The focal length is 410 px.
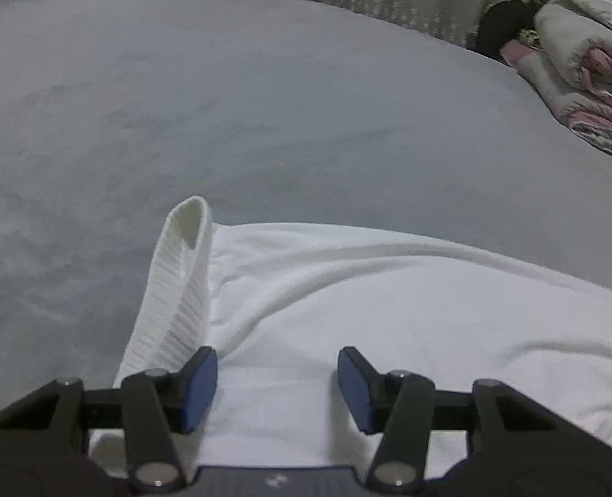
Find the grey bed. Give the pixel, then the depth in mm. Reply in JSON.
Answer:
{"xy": [171, 92], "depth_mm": 365}

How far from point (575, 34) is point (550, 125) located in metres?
0.302

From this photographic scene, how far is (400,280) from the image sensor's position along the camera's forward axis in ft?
0.773

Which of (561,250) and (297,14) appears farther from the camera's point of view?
(297,14)

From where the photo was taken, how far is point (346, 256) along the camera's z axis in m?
0.235

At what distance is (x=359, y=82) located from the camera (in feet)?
1.711

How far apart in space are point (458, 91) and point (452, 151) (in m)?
0.308

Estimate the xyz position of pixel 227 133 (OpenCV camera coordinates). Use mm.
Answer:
(-64, -96, 322)

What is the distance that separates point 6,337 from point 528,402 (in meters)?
0.199

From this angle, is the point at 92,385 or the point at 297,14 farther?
the point at 297,14

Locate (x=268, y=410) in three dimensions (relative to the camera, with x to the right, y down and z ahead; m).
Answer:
(-0.015, 0.066, 0.156)

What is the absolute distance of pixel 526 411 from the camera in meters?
0.077

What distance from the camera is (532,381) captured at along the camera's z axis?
0.198 metres

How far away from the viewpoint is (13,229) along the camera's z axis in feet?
0.625

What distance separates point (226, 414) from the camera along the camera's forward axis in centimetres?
15.0

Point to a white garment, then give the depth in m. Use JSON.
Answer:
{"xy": [417, 310], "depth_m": 0.220}

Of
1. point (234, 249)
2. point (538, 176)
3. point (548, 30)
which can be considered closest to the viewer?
point (234, 249)

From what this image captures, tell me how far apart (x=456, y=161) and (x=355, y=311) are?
26.0cm

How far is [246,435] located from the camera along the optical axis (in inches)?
5.72
